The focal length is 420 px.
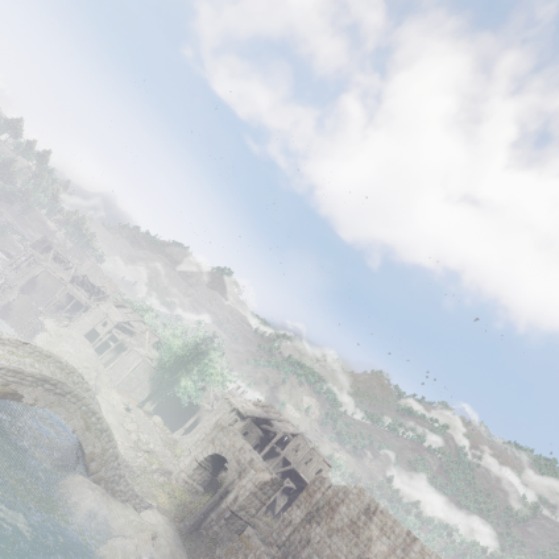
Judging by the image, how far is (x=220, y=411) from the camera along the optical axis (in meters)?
47.3

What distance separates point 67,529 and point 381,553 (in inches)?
676

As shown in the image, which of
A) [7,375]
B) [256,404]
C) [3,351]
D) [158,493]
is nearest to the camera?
[7,375]

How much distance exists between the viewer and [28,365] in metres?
22.7

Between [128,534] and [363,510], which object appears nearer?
[128,534]

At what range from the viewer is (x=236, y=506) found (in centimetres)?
2994

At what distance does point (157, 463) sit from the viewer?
1396 inches

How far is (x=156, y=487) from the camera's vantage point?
30734 mm

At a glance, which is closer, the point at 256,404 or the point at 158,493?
the point at 158,493

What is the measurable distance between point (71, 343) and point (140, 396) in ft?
38.3

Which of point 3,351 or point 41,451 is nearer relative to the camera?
point 3,351

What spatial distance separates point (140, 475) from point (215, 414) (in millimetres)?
16350

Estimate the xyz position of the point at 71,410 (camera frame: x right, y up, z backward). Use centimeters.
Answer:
(-1145, -728, -2254)

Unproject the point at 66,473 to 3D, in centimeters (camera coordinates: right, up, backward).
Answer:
(-1251, -1146, -2386)

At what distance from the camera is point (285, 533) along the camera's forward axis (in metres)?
27.0

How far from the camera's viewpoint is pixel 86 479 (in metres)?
24.0

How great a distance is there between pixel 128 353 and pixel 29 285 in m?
29.1

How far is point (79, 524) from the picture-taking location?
855 inches

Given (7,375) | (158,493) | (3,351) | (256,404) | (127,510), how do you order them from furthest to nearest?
(256,404) → (158,493) → (127,510) → (3,351) → (7,375)

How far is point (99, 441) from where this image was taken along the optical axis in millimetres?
23987

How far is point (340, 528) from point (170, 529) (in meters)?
10.9

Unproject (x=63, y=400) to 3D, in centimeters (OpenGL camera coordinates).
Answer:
(-1167, -658, -2215)

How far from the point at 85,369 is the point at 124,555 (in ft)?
76.5
